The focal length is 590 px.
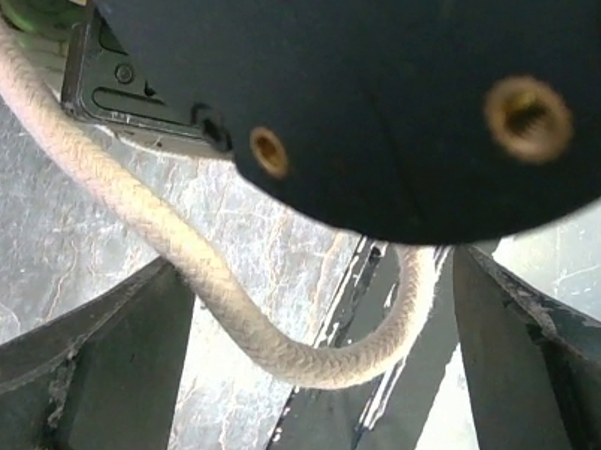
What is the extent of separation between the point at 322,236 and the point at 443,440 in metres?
0.194

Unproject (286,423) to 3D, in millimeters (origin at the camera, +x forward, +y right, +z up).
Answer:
(390, -9, -128)

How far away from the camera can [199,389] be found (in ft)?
1.185

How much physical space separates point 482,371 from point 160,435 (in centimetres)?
6.5

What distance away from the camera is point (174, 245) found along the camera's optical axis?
0.128 meters

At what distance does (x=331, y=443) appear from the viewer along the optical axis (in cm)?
40.6

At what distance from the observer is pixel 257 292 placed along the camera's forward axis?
368 millimetres

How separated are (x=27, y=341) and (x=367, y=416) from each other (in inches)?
13.94

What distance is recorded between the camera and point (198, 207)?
343 mm

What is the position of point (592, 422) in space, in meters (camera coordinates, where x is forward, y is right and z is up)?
(0.069, 0.034, -0.023)

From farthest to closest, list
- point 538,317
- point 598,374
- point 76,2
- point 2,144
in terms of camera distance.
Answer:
point 2,144 > point 76,2 > point 538,317 > point 598,374

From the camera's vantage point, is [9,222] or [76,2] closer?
[76,2]

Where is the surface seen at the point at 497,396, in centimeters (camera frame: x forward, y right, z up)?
(10.7, 3.6, -3.1)

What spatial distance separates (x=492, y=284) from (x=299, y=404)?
0.304 metres

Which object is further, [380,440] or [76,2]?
[380,440]

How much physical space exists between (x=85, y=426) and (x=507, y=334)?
0.068 meters

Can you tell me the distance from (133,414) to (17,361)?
2.9 cm

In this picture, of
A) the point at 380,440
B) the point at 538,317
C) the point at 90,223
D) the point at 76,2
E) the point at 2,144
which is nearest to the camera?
the point at 538,317

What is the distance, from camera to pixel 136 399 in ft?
0.345

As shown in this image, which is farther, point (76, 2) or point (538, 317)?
point (76, 2)

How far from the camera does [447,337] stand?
1.430 ft

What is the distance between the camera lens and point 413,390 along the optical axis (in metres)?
0.429

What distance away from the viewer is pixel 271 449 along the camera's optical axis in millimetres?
389
